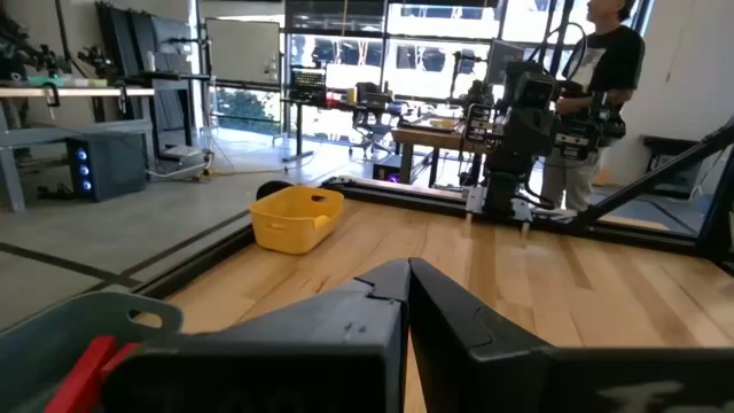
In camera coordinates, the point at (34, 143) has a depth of 101 inches.
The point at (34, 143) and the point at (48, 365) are 124 inches apart.
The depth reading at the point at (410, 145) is 81 inches.
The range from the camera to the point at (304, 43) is 175 inches.
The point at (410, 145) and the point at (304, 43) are 121 inches apart.
